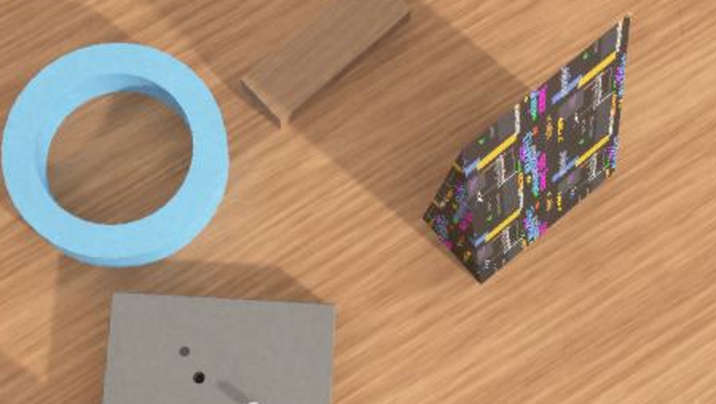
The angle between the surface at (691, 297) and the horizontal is 0°.
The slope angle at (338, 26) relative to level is 0°.
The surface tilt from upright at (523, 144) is 22°.
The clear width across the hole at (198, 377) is 6 mm.
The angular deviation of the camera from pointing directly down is 16°.
